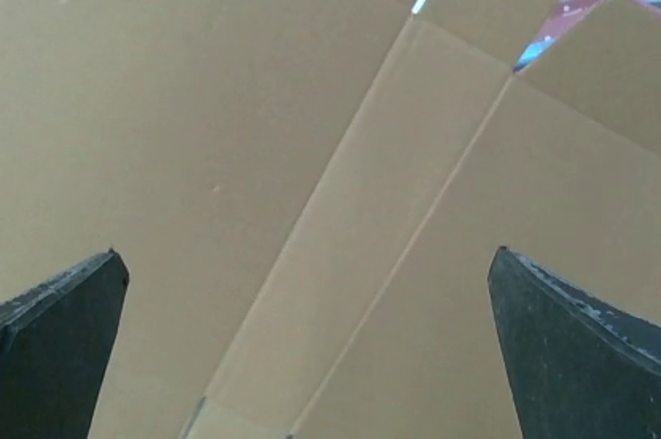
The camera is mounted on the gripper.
**Question:** Tool tip moves 7.4 cm along its heading. Still short of the box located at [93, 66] afterwards? Return a boolean.
**Answer:** true

**Question:** Is the gripper to the left of the box in the image? Return a boolean.
**Answer:** false

